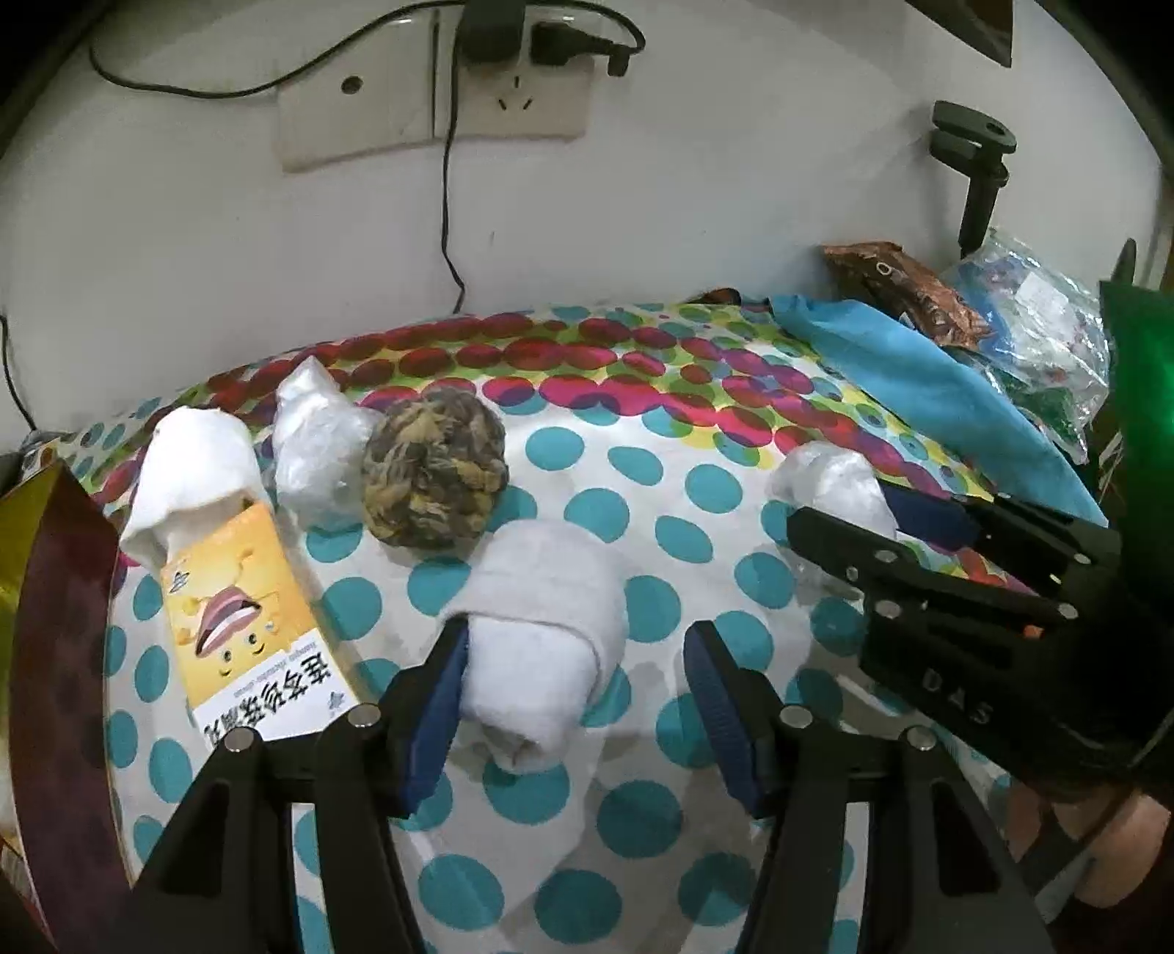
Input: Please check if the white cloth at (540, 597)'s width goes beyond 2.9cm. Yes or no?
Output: Yes.
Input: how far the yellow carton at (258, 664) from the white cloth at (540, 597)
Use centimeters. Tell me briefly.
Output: They're about 8.2cm apart.
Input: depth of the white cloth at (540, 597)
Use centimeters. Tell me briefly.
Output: Looks like 11.5cm.
